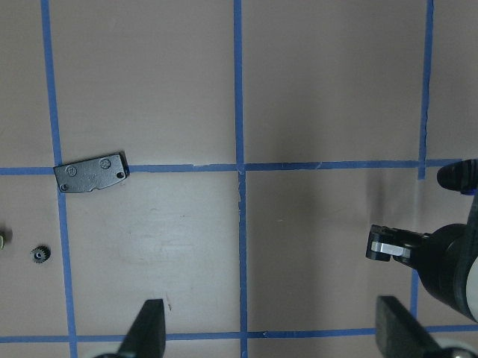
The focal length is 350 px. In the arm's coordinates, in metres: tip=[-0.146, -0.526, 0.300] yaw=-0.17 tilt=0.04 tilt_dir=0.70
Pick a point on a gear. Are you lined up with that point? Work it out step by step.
Gear: pixel (40, 253)
Going straight down, the gripper lands at: (246, 204)
Error right in the picture ≈ -0.275 m
Error up in the picture ≈ -0.059 m
Picture right, in the arm's axes = (cos(yaw), sin(yaw)) = (cos(-0.17), sin(-0.17)) = (0.986, -0.169)
Picture up, in the arm's axes = (-sin(yaw), cos(yaw)) = (0.169, 0.986)
Move = error right × picture right + error up × picture up = -0.275 × (0.986, -0.169) + (-0.059) × (0.169, 0.986) = (-0.281, -0.012) m
Goal = tip + move = (-0.146, -0.526) + (-0.281, -0.012) = (-0.427, -0.538) m
Distance to move = √((-0.281)² + (-0.012)²) = 0.281 m
Lined up (within 0.02 m)? 0.281 ≥ 0.02, so no
